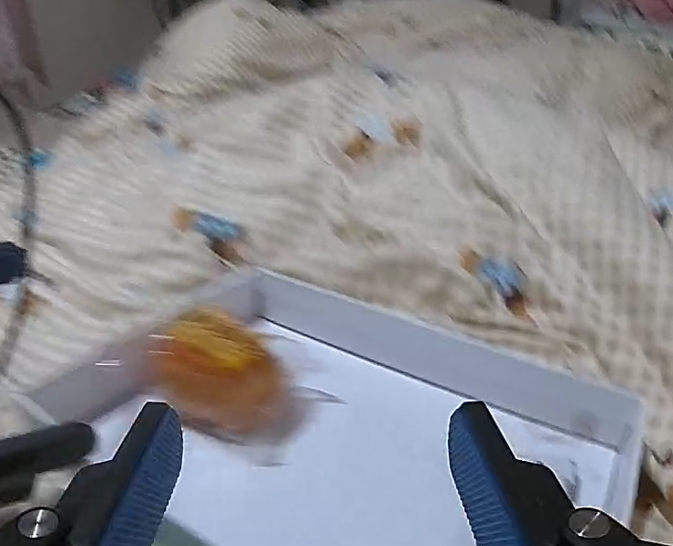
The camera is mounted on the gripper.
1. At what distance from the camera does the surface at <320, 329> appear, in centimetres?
About 37.1 cm.
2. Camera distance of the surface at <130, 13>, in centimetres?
About 198.8 cm.
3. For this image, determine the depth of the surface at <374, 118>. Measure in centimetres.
About 55.3 cm.
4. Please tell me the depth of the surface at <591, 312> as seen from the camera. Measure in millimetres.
About 356 mm.
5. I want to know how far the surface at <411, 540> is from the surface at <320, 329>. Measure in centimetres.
About 16.8 cm.
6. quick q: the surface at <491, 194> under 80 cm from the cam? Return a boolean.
True
